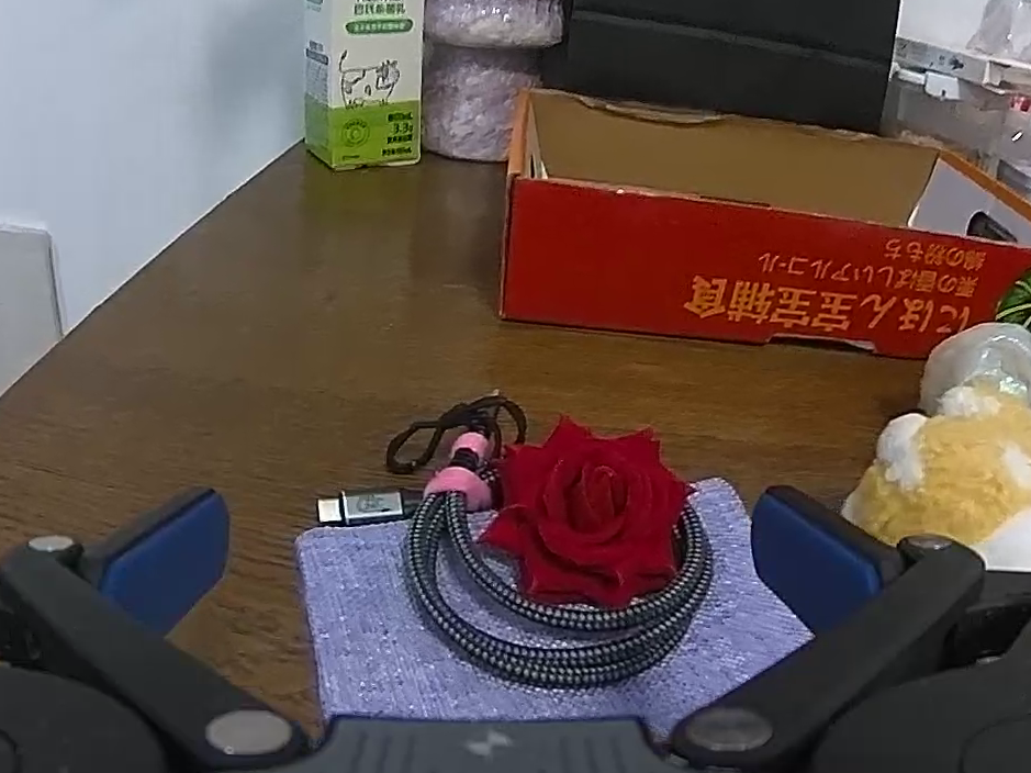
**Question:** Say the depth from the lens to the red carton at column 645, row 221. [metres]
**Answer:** The red carton at column 645, row 221 sits about 0.359 metres away.

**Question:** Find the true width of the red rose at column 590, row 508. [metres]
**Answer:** Somewhere near 0.049 metres.

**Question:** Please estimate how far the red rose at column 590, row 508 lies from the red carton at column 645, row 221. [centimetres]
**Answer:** About 17.6 centimetres, straight-line.

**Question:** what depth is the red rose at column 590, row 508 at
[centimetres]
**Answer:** Roughly 21.4 centimetres.

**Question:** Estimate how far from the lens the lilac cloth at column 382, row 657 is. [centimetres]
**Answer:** 19.6 centimetres, roughly.

